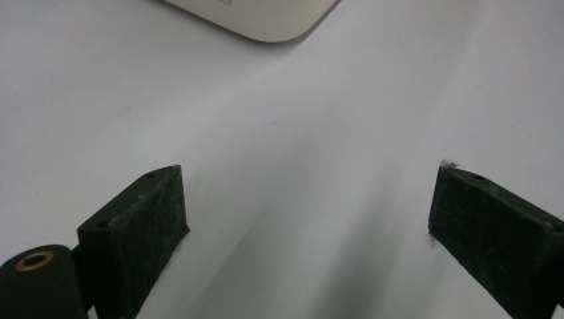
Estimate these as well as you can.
Checking: how far is the bin at (266, 16) from my camera right now? Tell me briefly. About 16.9 cm from the camera.
In this image, which is closer: pixel (377, 103) or pixel (358, 222)? Tell me briefly. Going with pixel (358, 222).
Find the distance between pixel (241, 136) and the camera. Tell me briefly. 15.4 cm or so.
What is the distance between the camera and pixel (350, 72)? Tell me briefly. Close to 18.0 cm.
If you measured straight from pixel (377, 103) to the bin at (266, 16) with a ruler, what would you get? Answer in a sentence. It comes to 8.2 cm.
How much is the distance from pixel (358, 222) to pixel (226, 63)? Tell me briefly. Somewhere around 12.2 cm.
